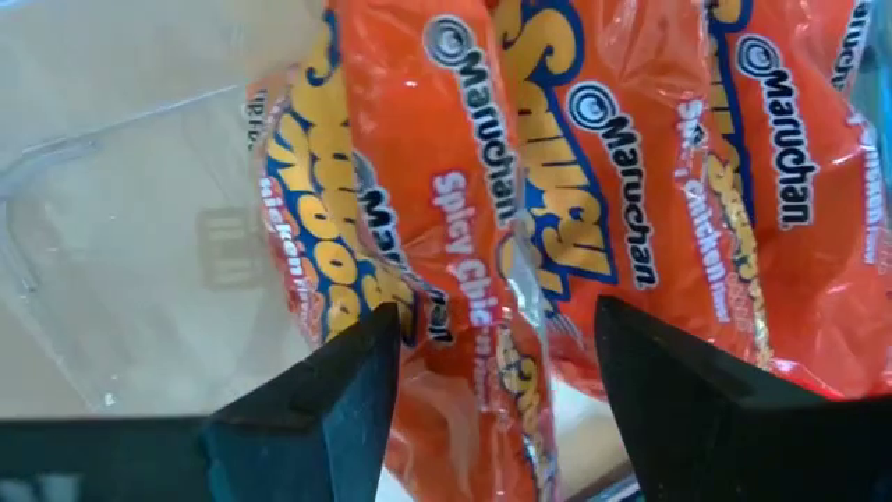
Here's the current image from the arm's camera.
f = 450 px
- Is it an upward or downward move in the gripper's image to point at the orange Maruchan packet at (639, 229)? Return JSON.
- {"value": "up"}
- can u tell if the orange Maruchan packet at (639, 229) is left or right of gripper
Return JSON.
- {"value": "right"}
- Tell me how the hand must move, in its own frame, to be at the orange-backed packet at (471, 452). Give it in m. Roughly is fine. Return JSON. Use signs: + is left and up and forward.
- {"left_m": 0.00, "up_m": -0.02, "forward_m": -0.02}
